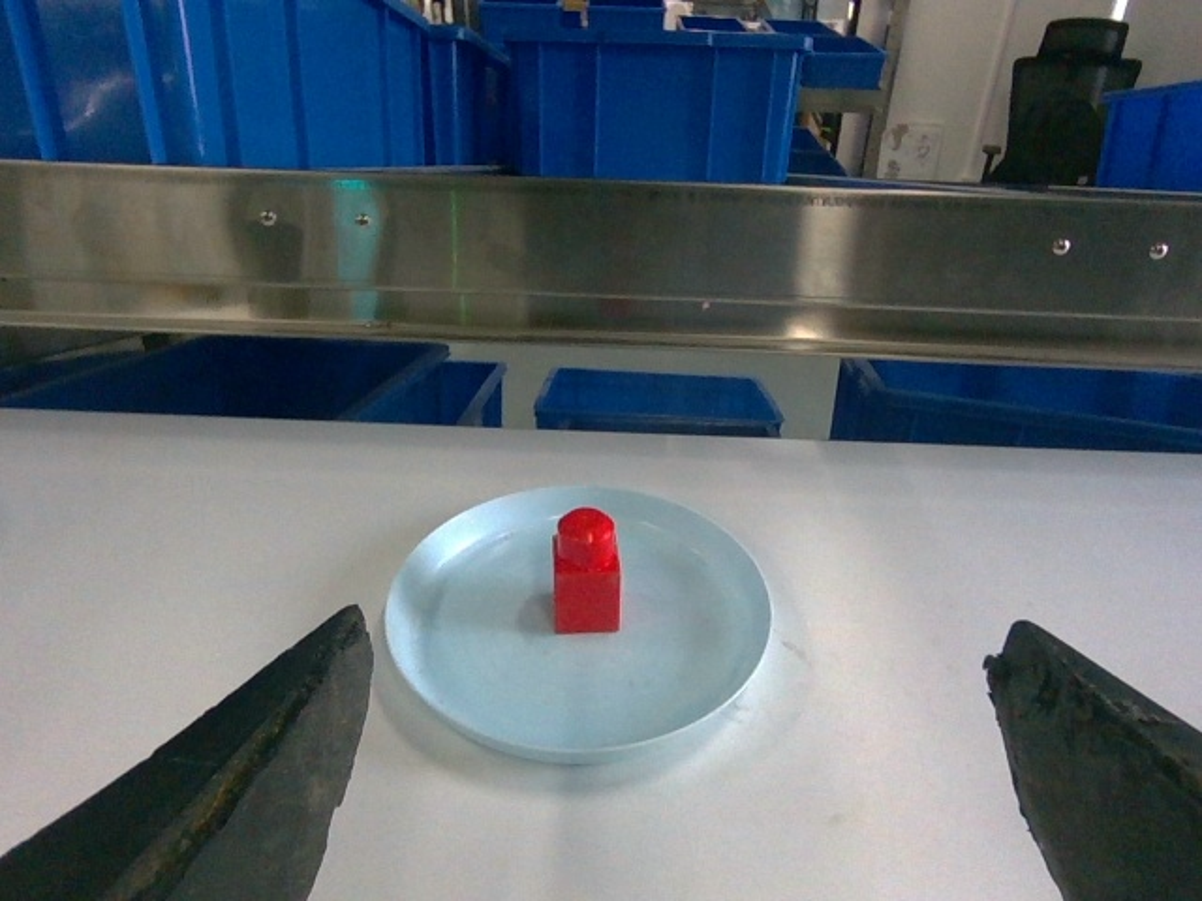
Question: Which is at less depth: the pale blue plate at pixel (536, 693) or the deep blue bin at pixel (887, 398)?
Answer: The pale blue plate

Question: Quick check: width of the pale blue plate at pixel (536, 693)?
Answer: 17.9 cm

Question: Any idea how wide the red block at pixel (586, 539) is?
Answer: 2.9 cm

